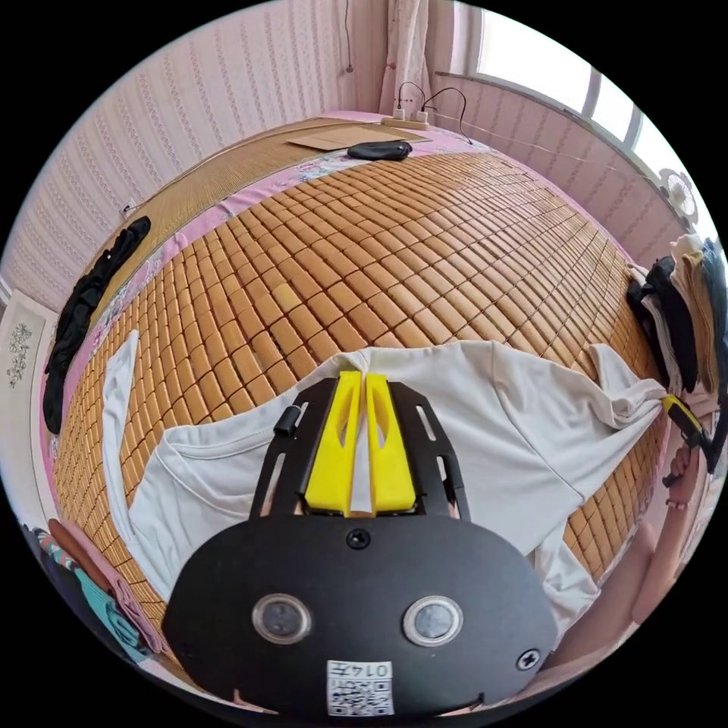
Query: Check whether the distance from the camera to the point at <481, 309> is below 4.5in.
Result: no
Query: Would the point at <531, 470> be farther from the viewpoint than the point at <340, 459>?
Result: yes
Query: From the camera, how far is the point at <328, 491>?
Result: about 2.5in
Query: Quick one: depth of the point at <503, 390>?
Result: about 6.6in
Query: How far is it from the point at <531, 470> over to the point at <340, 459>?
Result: about 7.0in
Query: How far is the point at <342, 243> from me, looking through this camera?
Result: about 8.8in
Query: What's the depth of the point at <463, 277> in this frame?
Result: about 8.1in
